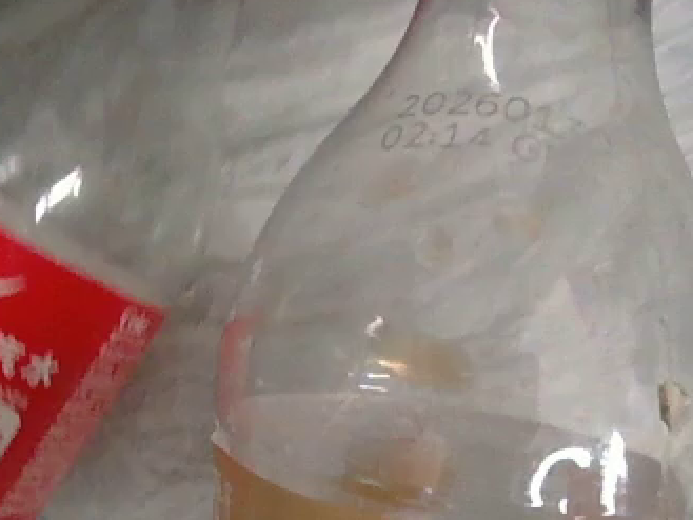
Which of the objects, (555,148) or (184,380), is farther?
(184,380)

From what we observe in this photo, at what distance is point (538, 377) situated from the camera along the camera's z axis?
7.0 cm

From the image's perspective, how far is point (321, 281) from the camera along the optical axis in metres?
0.08

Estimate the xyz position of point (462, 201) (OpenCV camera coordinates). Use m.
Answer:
(0.011, -0.005, 0.076)

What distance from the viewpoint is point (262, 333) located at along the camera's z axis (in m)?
0.08

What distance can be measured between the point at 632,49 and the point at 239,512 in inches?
2.44

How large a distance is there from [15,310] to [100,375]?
0.02 m

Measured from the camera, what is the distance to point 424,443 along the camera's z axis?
6.9cm

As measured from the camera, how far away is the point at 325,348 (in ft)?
0.25

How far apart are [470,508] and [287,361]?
0.87 inches

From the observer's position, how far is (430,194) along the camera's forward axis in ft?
0.25

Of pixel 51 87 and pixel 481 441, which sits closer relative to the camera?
pixel 481 441

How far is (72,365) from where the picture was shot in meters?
0.13

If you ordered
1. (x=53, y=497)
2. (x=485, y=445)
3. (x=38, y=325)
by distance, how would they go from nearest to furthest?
1. (x=485, y=445)
2. (x=38, y=325)
3. (x=53, y=497)

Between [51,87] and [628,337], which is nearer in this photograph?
[628,337]

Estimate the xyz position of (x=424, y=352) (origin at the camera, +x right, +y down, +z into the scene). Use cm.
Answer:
(0.7, 0.8, 7.2)

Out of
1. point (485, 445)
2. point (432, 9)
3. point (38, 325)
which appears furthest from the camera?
point (38, 325)

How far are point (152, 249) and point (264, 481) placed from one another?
11.2 cm

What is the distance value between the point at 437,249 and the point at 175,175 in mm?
116

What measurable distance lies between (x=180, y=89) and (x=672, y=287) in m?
0.13

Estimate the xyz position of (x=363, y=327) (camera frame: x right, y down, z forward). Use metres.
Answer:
(0.002, 0.006, 0.075)

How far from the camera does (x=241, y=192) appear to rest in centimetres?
18.1

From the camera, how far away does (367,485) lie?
70 millimetres
